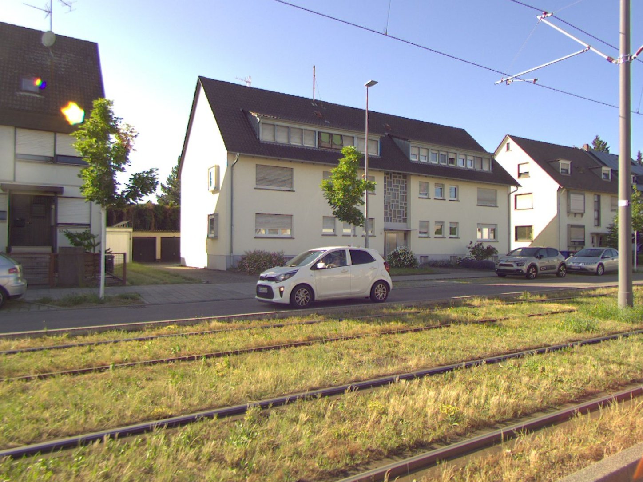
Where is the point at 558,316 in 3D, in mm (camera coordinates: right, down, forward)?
(4715, 1435, 8970)

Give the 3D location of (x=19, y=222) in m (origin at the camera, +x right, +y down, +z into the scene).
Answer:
(-12.83, -0.77, 17.99)

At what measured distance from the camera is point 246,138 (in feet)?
78.3

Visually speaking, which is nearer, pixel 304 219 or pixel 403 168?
pixel 304 219

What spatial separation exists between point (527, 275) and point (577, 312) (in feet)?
40.1

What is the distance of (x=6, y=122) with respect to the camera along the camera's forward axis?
58.0 ft

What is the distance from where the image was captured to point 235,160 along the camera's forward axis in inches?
924

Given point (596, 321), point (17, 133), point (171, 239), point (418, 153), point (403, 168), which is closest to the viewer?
point (596, 321)

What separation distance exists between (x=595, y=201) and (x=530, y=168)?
765 centimetres

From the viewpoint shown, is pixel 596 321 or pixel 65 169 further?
pixel 65 169

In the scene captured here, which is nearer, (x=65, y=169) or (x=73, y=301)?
(x=73, y=301)

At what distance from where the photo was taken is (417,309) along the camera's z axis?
386 inches

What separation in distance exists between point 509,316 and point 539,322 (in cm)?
84

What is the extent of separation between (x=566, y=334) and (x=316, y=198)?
19.9 metres

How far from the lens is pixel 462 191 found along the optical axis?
109 feet

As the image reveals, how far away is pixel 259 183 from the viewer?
24349 mm

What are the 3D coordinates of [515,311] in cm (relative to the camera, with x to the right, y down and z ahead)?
(405, 142, 936)

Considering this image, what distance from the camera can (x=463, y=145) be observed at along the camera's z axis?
1357 inches

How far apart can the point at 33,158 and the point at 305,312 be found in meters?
16.1

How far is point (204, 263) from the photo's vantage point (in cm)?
2612

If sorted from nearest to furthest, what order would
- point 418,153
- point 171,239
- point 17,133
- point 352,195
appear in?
point 352,195
point 17,133
point 418,153
point 171,239

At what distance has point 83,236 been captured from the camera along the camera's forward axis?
1860 cm

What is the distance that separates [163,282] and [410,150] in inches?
820
